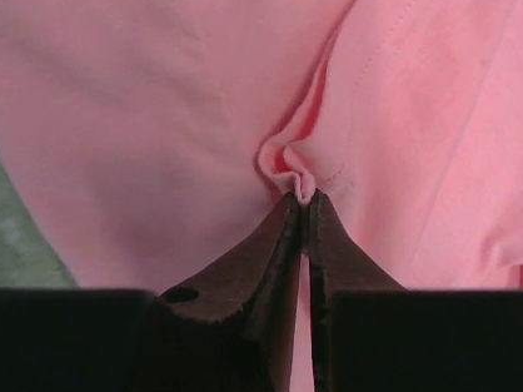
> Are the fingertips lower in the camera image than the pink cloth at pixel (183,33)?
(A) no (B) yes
(B) yes
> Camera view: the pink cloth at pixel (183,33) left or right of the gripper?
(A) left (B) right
(A) left
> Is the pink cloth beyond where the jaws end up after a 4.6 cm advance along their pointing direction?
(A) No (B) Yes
(A) No
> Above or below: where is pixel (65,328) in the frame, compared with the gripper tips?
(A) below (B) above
(A) below
